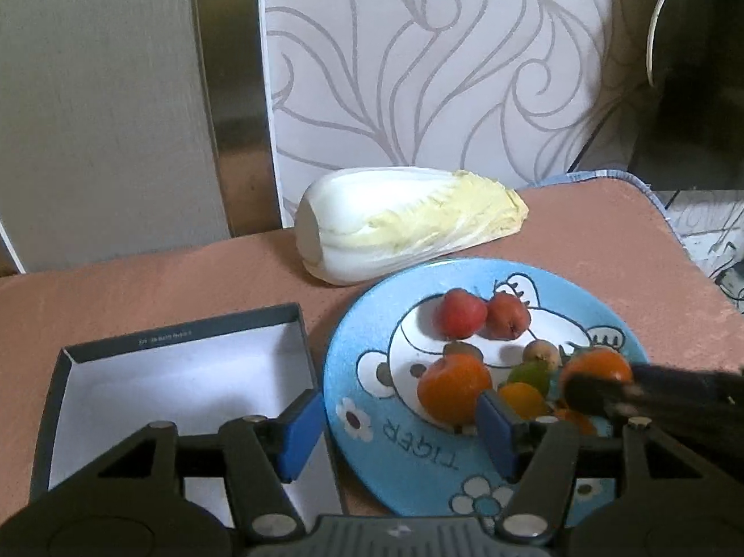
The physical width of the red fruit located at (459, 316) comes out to 3.0 cm.
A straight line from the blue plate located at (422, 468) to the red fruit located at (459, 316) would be 9.6 cm long.
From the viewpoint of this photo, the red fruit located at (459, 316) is 26.2 cm away.
